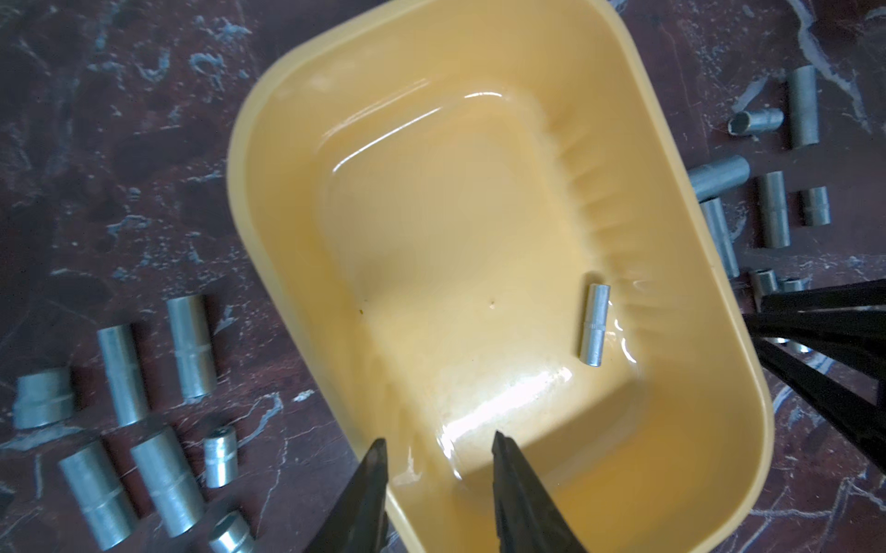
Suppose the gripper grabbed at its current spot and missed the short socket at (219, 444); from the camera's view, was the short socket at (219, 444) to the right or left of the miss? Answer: left
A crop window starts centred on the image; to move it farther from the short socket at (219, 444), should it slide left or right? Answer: right
